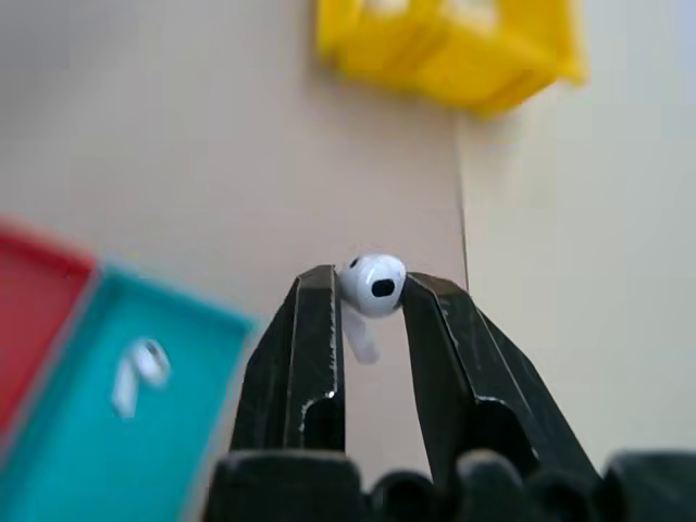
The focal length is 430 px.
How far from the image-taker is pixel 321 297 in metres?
0.079

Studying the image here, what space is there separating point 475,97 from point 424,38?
85 millimetres

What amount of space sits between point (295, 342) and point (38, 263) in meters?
0.174

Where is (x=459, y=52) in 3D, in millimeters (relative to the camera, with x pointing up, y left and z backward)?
(129, -72, -267)

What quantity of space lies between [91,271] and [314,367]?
17.2cm

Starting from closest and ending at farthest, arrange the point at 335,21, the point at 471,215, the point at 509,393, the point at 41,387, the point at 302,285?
the point at 509,393, the point at 302,285, the point at 41,387, the point at 335,21, the point at 471,215

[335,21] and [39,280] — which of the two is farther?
[335,21]

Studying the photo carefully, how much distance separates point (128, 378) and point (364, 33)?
224 mm

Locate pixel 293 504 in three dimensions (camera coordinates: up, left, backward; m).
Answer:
(-0.026, 0.005, -0.045)

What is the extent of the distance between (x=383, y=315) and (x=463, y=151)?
28.1cm

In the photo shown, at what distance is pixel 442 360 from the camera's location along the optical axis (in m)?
0.069

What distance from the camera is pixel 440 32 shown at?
24.6cm

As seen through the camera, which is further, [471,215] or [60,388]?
[471,215]

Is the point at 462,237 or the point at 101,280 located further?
the point at 462,237

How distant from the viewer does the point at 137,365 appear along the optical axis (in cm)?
19.4

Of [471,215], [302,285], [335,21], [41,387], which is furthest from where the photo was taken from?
[471,215]

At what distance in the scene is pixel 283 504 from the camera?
0.045 m

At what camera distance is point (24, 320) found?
179 mm

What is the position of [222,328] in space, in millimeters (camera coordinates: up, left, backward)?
(-35, 61, -216)

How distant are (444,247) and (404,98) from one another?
11.6 centimetres

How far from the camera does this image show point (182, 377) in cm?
20.4

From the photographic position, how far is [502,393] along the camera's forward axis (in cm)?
6.2

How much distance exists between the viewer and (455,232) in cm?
32.2
